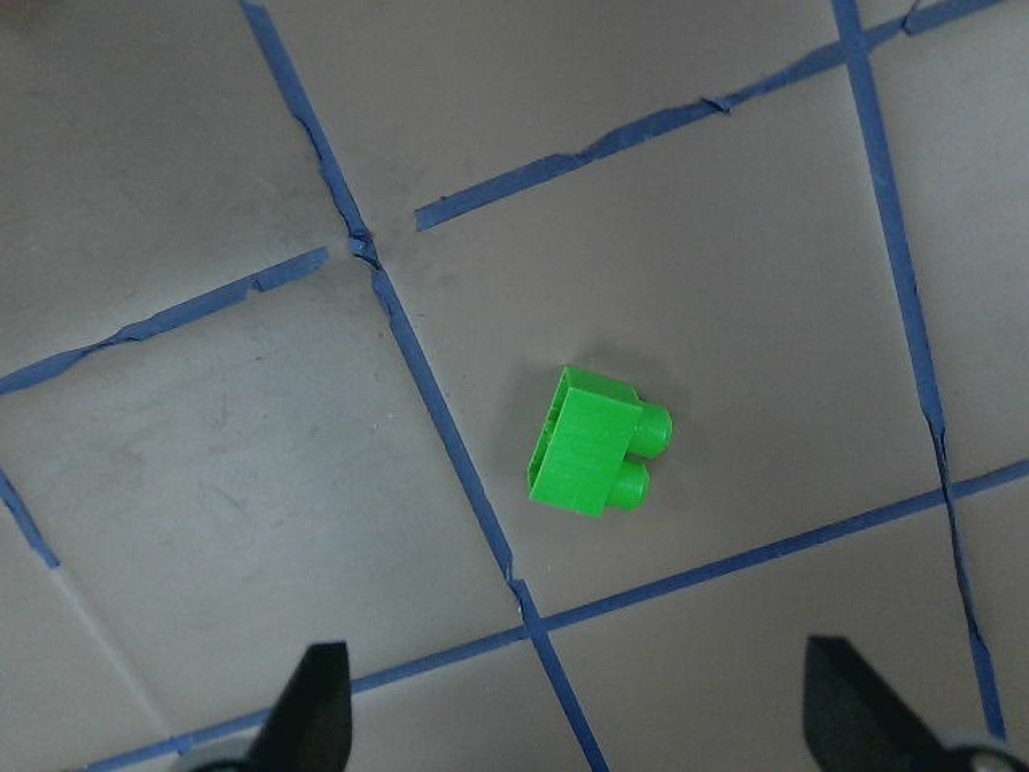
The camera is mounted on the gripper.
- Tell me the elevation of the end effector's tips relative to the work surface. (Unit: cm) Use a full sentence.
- The fingertips are 22.8 cm off the work surface.
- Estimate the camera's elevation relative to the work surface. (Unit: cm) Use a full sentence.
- The lens's height over the work surface is 35.9 cm.
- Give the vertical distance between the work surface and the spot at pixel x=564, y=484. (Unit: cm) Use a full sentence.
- Measured up from the work surface, the spot at pixel x=564, y=484 is at 3.3 cm.
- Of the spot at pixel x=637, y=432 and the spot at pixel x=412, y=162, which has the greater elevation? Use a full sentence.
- The one that's higher is the spot at pixel x=637, y=432.
